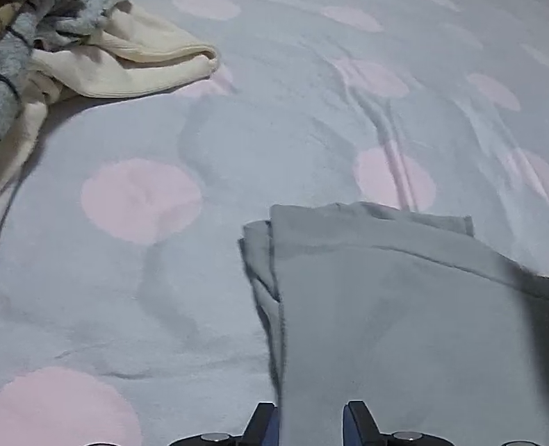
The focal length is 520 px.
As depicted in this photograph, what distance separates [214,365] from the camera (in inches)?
9.15

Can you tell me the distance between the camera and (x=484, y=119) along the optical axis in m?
0.481

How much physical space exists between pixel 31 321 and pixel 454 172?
0.319m

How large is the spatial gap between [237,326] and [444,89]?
36.8 centimetres

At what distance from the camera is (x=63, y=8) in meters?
0.304

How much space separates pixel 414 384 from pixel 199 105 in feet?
0.802

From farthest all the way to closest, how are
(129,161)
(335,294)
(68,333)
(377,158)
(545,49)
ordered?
(545,49) → (377,158) → (129,161) → (335,294) → (68,333)

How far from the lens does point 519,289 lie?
0.303 meters

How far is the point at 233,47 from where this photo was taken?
1.468ft

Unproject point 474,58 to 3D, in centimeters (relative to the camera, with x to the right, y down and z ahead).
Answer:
(24.8, -21.5, 60.0)

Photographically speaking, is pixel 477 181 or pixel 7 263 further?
pixel 477 181

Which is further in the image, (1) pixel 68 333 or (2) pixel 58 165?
(2) pixel 58 165

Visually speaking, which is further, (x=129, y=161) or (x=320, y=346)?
(x=129, y=161)

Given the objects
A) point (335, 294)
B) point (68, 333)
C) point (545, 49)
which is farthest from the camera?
point (545, 49)

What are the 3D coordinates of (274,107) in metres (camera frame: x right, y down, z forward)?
(-0.001, -0.089, 0.391)

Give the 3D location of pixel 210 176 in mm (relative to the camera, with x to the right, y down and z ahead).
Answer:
(-40, -30, 320)

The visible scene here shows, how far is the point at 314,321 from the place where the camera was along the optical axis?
259mm

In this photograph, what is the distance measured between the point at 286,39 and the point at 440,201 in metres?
0.232

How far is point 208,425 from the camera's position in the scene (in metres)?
0.211

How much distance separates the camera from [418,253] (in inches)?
11.75

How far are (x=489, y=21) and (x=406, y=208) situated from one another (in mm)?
591

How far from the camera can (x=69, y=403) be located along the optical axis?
7.95 inches

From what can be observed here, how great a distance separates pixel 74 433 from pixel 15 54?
0.627ft
